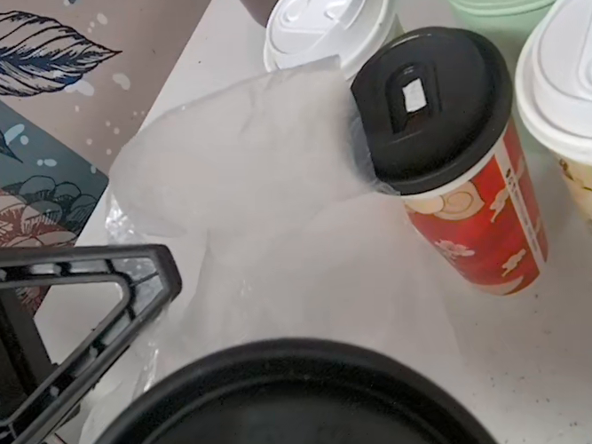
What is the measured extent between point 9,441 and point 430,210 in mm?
218

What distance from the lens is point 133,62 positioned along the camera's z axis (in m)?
0.83

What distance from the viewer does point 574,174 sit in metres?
0.28

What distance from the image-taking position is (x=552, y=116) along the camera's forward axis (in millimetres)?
259

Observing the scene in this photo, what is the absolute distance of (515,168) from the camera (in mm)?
317

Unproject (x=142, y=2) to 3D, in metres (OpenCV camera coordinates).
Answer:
(-0.207, -0.274, 0.826)

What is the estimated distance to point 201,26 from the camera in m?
0.80

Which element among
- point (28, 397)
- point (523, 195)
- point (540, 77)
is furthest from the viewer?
point (523, 195)

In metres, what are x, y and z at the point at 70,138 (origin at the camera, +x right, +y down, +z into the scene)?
(-0.293, -0.100, 0.787)

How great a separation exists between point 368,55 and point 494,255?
0.439ft

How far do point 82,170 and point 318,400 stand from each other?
773mm

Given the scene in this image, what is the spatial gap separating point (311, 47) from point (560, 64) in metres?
0.15

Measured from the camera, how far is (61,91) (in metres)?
0.77

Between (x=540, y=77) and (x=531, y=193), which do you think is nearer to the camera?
(x=540, y=77)

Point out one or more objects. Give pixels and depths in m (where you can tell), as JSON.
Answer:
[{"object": "red cup", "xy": [477, 217], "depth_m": 0.321}, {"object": "clear bag", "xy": [253, 164]}, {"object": "white-lid cup", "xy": [329, 7], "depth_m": 0.365}]

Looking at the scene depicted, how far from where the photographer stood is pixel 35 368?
194 millimetres

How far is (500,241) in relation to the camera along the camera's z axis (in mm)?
350

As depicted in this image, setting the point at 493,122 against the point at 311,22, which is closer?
the point at 493,122
